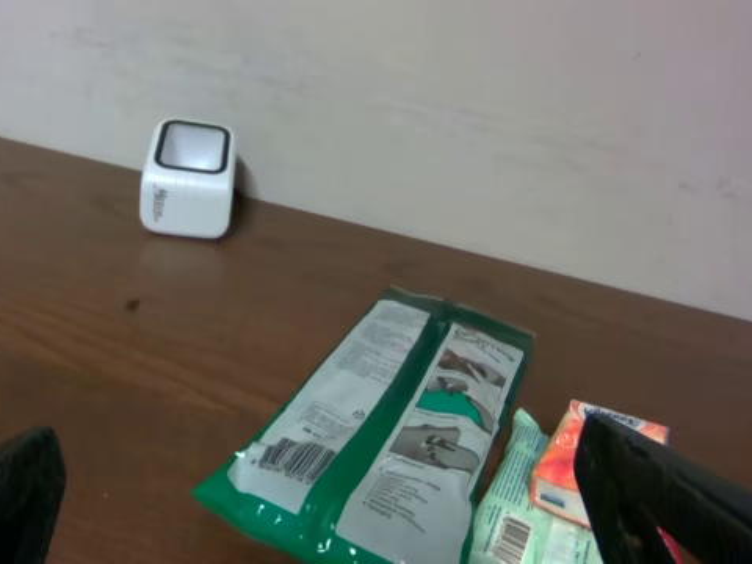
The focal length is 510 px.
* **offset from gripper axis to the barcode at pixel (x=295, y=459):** left by 0.4 inches and down by 5.4 inches
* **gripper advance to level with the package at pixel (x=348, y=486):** 4.9 inches
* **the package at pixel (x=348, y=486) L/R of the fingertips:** right
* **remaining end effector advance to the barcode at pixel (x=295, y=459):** 5.6 inches
